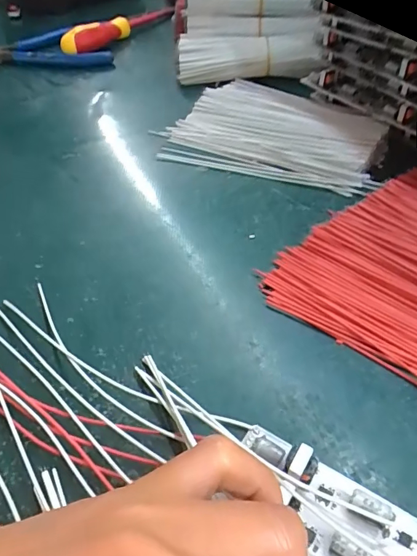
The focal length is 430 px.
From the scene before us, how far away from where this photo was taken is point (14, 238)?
0.850 feet

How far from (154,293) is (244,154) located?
127 mm

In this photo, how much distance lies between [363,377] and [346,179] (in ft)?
0.43

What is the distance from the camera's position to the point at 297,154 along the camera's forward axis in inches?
11.04

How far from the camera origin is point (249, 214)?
25.3cm

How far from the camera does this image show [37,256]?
243 mm

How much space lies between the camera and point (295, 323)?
8.02 inches

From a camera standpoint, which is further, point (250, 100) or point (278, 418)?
point (250, 100)

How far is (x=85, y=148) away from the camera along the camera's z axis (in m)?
0.31

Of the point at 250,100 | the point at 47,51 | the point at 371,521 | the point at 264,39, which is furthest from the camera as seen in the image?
the point at 47,51

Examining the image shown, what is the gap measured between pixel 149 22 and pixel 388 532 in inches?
17.77

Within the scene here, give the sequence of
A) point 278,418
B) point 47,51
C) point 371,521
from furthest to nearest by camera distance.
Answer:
point 47,51 → point 278,418 → point 371,521

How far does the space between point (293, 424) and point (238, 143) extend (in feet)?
0.64

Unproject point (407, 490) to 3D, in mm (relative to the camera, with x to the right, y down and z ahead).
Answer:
(70, 75, 151)

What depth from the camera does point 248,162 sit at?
28.5 centimetres

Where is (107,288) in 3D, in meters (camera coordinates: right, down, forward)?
(-0.053, 0.005, 0.223)

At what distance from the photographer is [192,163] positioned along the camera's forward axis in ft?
0.96

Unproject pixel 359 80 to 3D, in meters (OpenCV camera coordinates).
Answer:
(0.110, -0.144, 0.311)

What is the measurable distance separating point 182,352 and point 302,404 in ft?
0.19

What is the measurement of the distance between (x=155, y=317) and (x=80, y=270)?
55mm

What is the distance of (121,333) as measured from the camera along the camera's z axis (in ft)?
0.67

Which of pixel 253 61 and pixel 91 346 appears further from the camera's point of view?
pixel 253 61

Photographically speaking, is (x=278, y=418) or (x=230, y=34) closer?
(x=278, y=418)
